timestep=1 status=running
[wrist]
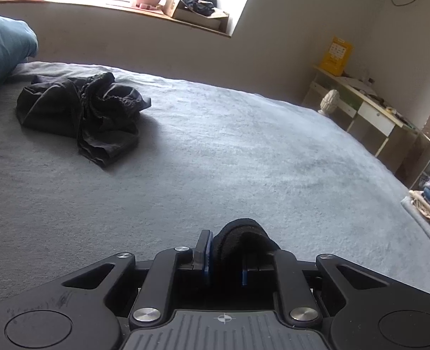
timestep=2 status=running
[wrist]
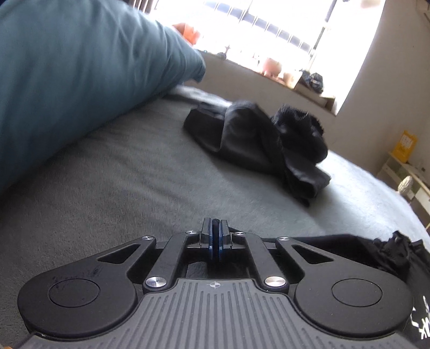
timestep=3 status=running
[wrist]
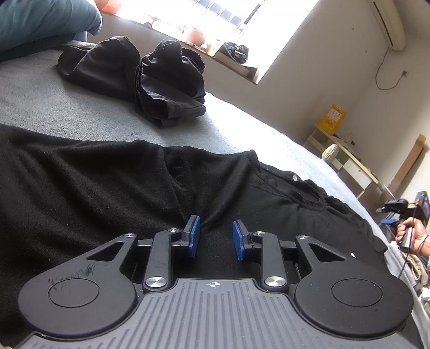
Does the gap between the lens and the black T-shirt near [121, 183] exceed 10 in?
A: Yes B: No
B
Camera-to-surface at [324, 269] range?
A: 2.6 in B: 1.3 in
A
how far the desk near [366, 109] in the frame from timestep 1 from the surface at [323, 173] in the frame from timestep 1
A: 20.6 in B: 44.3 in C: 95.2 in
B
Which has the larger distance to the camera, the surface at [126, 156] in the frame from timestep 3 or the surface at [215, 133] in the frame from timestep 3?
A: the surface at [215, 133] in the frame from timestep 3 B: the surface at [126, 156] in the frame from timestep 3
A
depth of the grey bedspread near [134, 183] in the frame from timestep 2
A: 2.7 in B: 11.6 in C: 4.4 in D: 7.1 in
D
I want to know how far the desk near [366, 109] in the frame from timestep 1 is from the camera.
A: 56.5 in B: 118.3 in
A
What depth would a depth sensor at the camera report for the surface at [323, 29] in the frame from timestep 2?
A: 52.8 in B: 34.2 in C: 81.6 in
A
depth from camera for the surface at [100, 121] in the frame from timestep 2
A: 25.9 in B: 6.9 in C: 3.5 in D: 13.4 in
B
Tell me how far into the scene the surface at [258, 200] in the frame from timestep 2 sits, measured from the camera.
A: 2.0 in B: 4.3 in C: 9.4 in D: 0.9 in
C
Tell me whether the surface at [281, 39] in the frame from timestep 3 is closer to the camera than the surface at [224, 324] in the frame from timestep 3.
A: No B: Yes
A
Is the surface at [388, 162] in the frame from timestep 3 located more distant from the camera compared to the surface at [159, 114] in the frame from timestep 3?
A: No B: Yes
B
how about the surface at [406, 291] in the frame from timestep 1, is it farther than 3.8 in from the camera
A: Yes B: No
B
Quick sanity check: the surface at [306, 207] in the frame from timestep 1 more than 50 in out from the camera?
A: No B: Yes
A
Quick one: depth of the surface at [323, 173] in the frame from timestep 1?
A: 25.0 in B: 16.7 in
A
